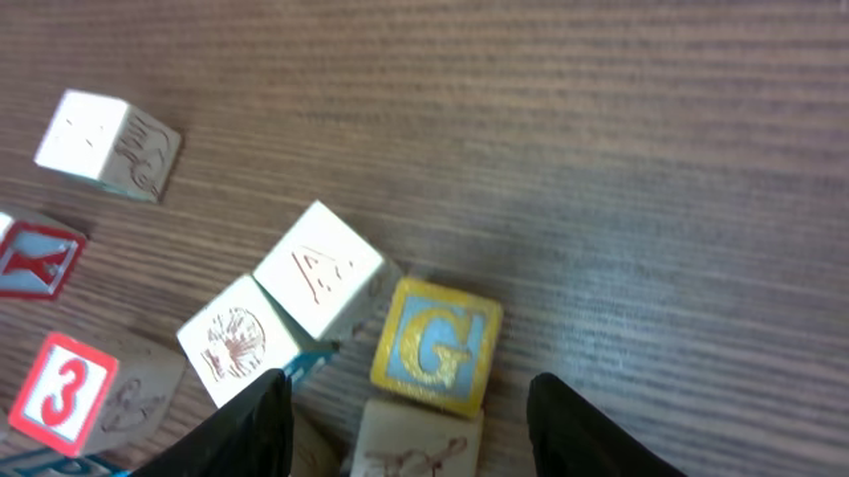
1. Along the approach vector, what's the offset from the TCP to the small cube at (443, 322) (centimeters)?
2.4 centimeters
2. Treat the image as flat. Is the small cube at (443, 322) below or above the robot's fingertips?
above
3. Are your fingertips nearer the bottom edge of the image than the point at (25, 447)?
no
